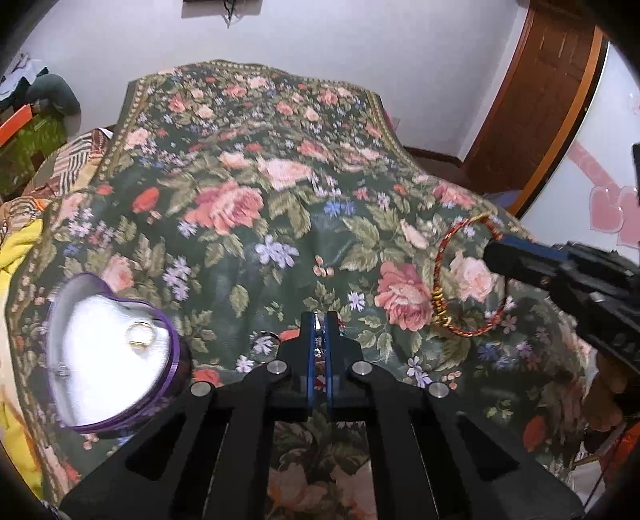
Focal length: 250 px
Find the distance between point x=435, y=259 and the camera. (in centimeters)
19.8
what depth is point x=278, y=120 at
(in centimeters)
48.1
Can you tell how much farther the camera is from point x=354, y=132 than from point x=221, y=145? (in centimeters)
29.9
So how far away from us is point x=459, y=119 in this picture? (in centimeters)
161.7
Depth to point x=494, y=105, please. (in centimeters)
135.9
If you measured straight from point x=278, y=120 to point x=435, y=259 with a ruler, what would you get? (in centimeters)
46.1
